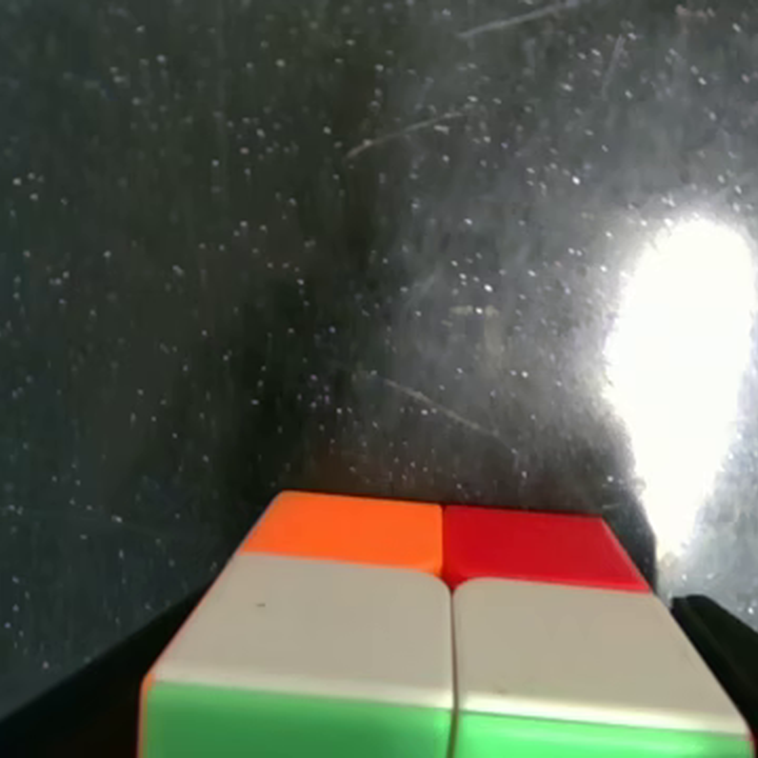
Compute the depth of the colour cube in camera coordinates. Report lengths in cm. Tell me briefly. Looks like 7.3 centimeters.
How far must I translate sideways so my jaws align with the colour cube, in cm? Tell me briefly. Best guess: 0.5 centimeters left.
